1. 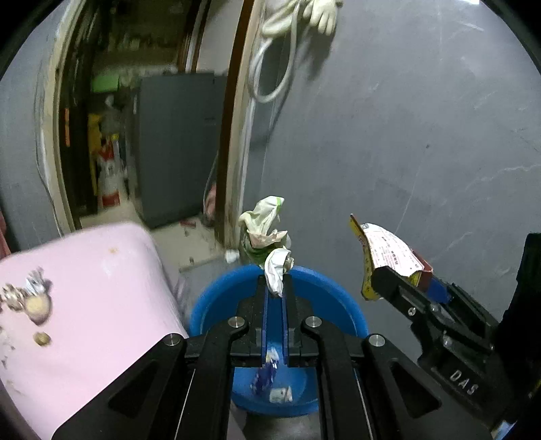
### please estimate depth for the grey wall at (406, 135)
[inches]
About 16.9 inches from the camera.

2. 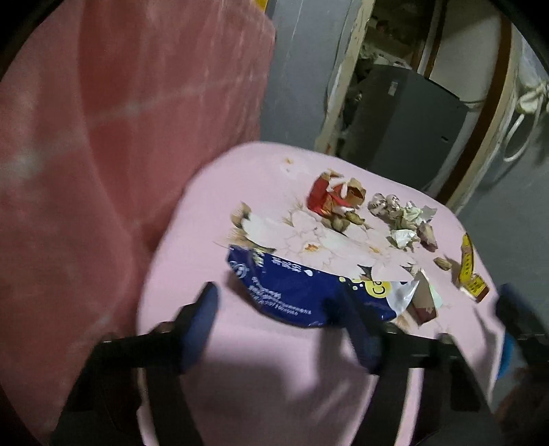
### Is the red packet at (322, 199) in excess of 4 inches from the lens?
yes

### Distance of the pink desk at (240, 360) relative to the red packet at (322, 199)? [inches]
About 6.5 inches.

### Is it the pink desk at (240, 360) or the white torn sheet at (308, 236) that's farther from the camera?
Looks like the white torn sheet.

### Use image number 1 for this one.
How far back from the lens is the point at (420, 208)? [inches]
I'd estimate 17.9 inches.

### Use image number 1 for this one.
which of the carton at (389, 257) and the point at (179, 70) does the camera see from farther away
The point at (179, 70) is further away.

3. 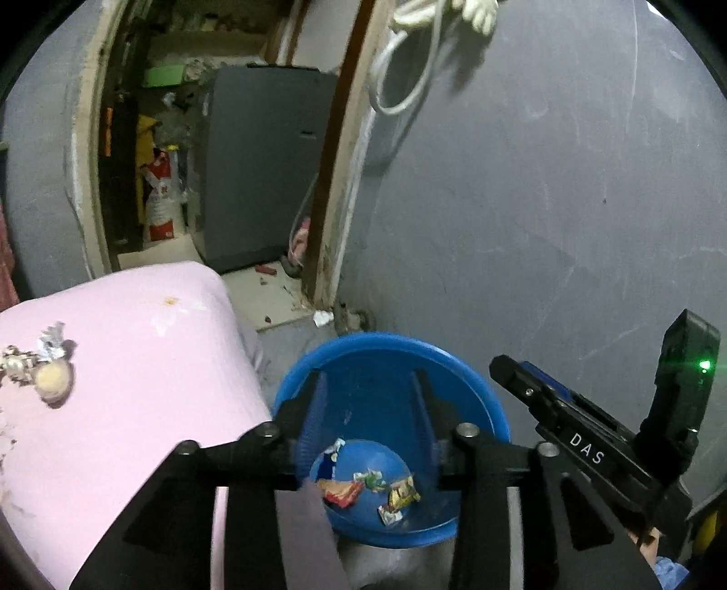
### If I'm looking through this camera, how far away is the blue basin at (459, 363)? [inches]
14.2 inches, roughly.

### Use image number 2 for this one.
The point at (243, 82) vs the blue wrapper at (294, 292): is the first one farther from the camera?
yes

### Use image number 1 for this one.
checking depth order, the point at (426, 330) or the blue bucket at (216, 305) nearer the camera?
The point at (426, 330), by the look of it.

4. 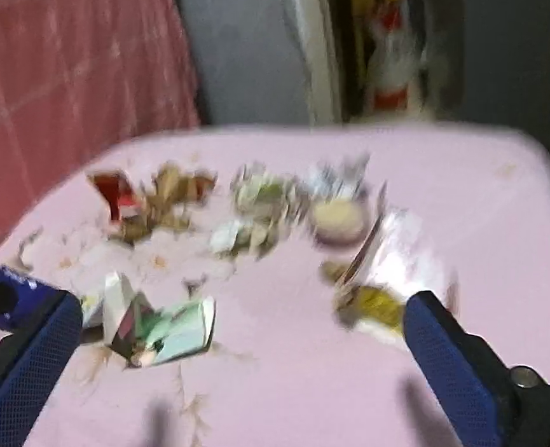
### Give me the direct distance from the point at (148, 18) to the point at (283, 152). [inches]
Roughly 14.2 inches in a straight line.

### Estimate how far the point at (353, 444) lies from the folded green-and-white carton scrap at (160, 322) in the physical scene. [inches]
Just about 4.5 inches.

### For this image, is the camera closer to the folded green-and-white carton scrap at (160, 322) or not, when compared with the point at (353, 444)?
no

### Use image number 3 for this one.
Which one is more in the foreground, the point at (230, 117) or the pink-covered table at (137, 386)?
Closer: the pink-covered table at (137, 386)

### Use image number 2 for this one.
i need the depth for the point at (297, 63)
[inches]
18.5 inches from the camera.

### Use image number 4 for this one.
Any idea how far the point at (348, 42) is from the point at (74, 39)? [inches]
Best guess: 49.9 inches.

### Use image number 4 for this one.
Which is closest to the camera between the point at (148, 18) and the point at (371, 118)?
The point at (148, 18) sits closer.

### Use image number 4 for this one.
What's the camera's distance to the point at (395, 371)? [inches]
It's 6.2 inches away.

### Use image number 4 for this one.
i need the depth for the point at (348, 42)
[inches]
Depth: 55.8 inches.

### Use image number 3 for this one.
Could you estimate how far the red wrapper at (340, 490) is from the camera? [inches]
About 15.9 inches.

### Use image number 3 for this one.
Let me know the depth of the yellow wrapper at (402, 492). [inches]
The camera is 16.9 inches from the yellow wrapper at (402, 492).

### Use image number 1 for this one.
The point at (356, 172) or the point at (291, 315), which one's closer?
The point at (291, 315) is the nearer one.

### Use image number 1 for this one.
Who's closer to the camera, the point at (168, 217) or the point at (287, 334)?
The point at (287, 334), by the look of it.

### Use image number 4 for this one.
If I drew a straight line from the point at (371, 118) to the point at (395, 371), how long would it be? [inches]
Just about 60.5 inches.

